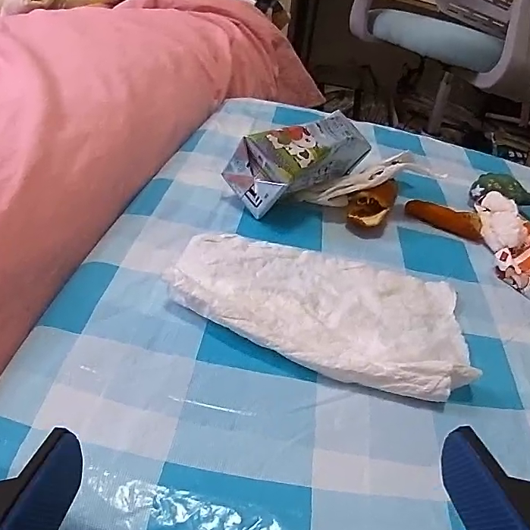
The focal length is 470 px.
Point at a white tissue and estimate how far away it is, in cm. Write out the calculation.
Pixel: (357, 322)
Edge pixels: (165, 277), (467, 349)
Span in the image = √((467 - 165)² + (349 - 277)²) = 310 px
True span ≈ 17.0 cm
Distance from the camera = focal length · true span / span in the image = 470 · 17.0 / 310 = 25.8 cm
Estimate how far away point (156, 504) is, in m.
0.156
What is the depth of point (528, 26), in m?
0.588
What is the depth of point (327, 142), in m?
0.321
